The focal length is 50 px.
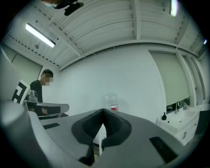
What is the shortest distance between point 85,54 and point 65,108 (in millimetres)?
1860

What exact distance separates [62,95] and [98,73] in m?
1.785

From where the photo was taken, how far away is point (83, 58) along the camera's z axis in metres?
1.773

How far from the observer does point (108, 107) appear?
26.61 inches

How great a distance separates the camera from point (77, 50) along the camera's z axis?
53.50 inches

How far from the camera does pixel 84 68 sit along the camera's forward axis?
1.554 metres

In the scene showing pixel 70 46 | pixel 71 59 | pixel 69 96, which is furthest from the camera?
pixel 71 59

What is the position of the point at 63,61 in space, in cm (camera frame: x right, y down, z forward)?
(-199.4, -114.0, 192.4)

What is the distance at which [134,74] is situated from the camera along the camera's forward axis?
0.942 m

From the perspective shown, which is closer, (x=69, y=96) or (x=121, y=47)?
(x=121, y=47)

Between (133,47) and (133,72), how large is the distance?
0.908 m

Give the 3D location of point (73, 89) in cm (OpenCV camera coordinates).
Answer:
(-100.1, 14.2, 148.0)

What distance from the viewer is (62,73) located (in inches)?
85.88

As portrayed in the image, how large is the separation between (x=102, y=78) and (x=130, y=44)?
1397mm

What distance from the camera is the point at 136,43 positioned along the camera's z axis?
3.669 feet

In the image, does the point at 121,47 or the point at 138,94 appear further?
the point at 121,47

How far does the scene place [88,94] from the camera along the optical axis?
1.205 meters
